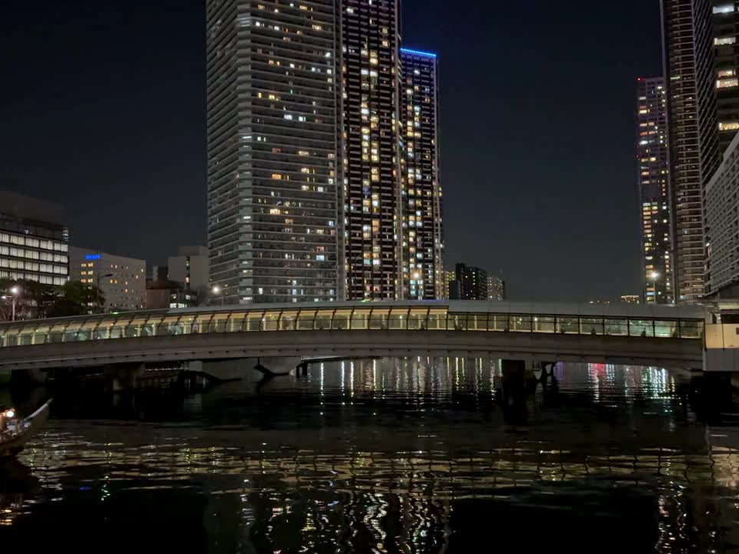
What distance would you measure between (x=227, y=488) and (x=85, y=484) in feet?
24.6

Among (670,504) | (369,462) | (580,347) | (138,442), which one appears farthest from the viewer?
(580,347)

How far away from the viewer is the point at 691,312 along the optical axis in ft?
241

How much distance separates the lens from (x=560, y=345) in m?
73.6

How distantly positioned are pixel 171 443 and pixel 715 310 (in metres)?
51.2

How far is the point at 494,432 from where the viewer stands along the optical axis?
55.9 meters

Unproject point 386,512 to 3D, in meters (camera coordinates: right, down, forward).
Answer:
(0.70, 9.50, 30.63)

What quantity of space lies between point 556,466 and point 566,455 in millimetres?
4114

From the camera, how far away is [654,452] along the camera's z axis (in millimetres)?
45407

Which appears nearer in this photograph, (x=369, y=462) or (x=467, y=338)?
(x=369, y=462)

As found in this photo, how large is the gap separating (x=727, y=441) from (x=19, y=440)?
146 feet

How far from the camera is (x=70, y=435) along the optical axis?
56576mm

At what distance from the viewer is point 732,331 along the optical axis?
71.0 meters

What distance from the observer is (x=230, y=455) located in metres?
46.3

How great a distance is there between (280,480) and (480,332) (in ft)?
132

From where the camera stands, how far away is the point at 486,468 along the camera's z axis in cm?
4050

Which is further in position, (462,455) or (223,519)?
(462,455)

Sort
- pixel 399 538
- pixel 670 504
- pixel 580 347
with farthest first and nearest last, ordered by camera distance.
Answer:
pixel 580 347, pixel 670 504, pixel 399 538

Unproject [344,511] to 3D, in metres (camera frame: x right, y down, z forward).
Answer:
(-1.02, 9.56, 30.90)

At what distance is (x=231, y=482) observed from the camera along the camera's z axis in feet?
123

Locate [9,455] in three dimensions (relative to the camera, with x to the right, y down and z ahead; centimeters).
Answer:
(-2150, 1065, 4512)

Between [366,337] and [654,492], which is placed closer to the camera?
[654,492]

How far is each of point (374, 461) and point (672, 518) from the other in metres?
18.0
